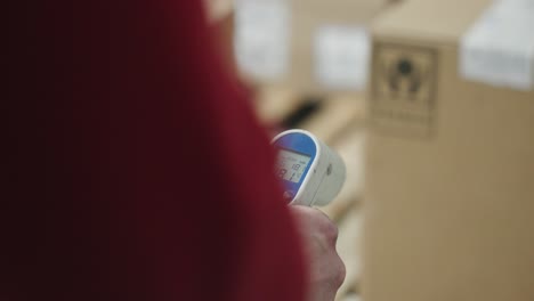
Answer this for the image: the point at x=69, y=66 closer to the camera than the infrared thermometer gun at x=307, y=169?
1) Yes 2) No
1
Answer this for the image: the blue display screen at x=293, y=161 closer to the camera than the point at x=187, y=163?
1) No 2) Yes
1
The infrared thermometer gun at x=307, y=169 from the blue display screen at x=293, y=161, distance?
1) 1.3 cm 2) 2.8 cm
1
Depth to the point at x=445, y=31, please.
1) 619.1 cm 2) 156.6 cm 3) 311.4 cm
2
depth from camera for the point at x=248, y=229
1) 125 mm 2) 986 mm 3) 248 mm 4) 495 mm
2
